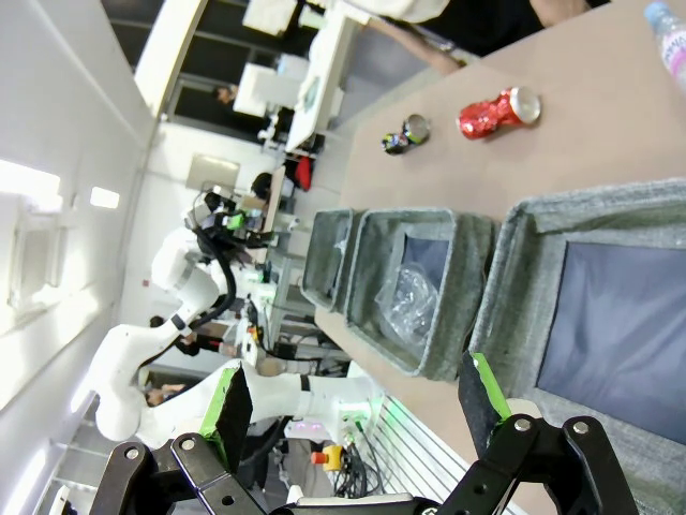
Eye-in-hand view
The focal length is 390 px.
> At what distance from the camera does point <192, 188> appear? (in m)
5.696 metres
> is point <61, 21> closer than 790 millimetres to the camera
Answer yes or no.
no
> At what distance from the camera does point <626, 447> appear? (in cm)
24.4 centimetres
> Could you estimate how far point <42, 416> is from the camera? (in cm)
269.2 centimetres
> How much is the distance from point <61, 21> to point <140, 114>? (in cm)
258.5 centimetres
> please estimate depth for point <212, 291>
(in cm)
95.0 centimetres
